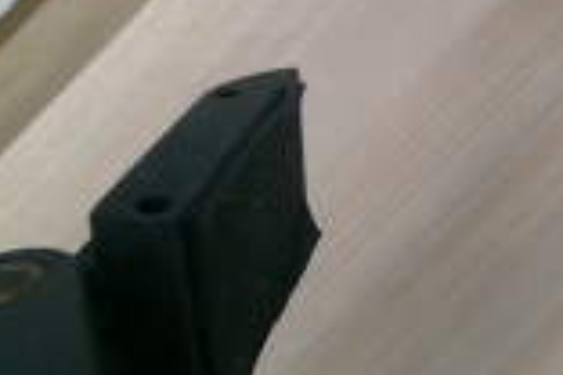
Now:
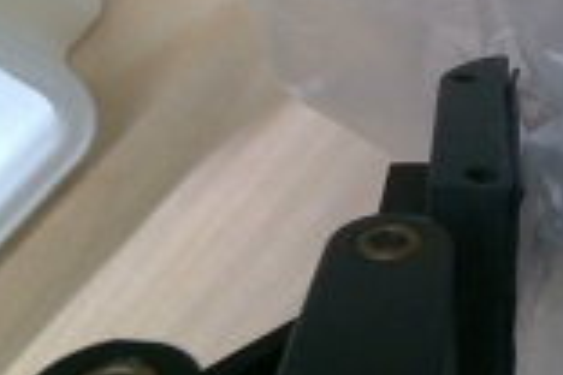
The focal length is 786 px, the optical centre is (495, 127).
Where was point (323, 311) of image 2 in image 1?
on the gripper
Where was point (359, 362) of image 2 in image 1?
on the gripper
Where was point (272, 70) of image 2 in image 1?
out of view
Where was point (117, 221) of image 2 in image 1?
out of view
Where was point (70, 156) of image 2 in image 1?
out of view
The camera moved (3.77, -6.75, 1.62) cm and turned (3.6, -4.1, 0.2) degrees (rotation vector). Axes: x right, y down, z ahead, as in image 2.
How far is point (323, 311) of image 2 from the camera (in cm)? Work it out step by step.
In image 1: it moves with the camera, so can't triangulate
Depth ~ 6.6 cm
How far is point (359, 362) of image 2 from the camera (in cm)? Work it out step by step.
In image 1: it moves with the camera, so can't triangulate
Depth ~ 6.0 cm
